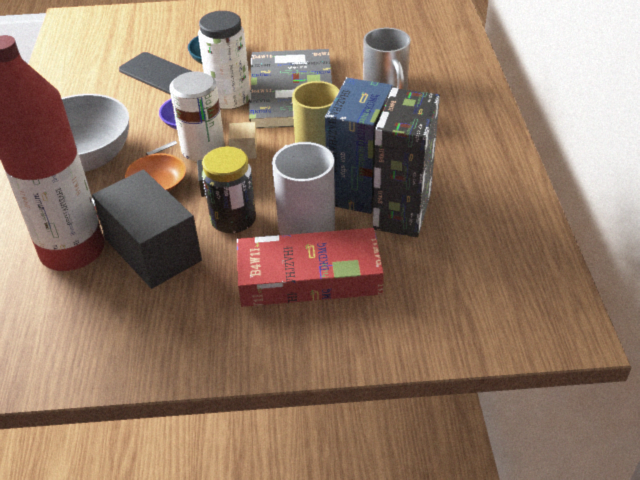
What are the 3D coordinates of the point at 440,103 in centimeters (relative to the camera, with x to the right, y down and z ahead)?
(19.5, -22.1, 128.9)

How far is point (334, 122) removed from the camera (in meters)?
1.015

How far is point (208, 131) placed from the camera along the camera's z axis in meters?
1.156

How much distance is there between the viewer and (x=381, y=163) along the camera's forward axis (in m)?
0.998

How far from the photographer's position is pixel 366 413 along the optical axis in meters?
1.951

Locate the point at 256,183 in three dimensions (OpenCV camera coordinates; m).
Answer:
(-0.092, -0.082, 1.158)

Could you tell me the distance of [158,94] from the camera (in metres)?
1.330

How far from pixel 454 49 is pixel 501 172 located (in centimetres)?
34.2

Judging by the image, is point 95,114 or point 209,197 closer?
point 209,197

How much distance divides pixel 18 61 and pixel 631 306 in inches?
31.48

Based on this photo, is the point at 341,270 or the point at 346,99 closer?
the point at 341,270

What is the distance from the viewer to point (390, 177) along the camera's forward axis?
1009mm

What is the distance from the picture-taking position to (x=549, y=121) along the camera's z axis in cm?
130.1

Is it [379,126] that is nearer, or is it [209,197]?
[379,126]

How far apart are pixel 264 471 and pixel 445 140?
985 millimetres

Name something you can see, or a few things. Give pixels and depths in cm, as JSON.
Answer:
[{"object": "box", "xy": [148, 228], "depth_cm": 97.7}, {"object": "mug", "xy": [387, 61], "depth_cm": 124.6}]

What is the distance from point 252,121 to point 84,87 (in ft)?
1.049

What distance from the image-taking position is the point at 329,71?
132.9 cm
